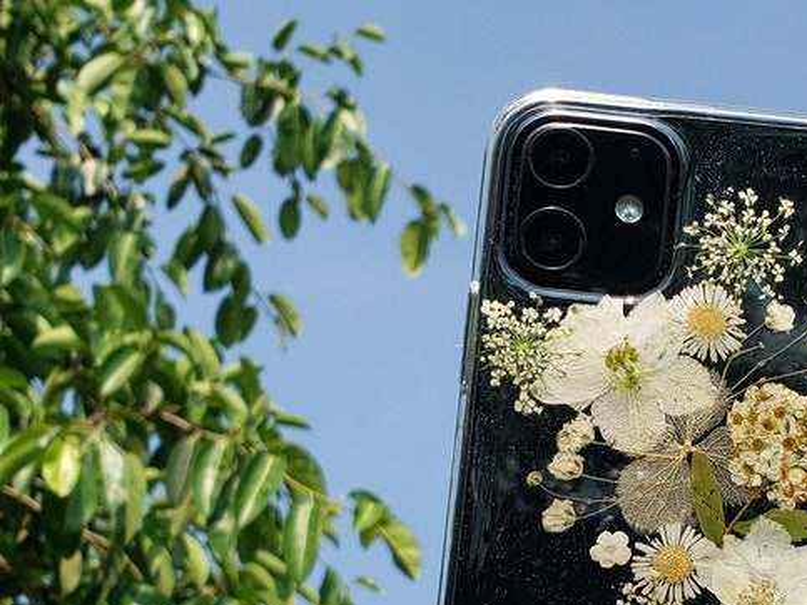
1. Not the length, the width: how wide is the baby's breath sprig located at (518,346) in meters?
0.016
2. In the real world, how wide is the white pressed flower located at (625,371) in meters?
0.030
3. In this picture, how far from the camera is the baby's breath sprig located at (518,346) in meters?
0.444
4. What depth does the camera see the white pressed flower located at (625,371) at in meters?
0.446
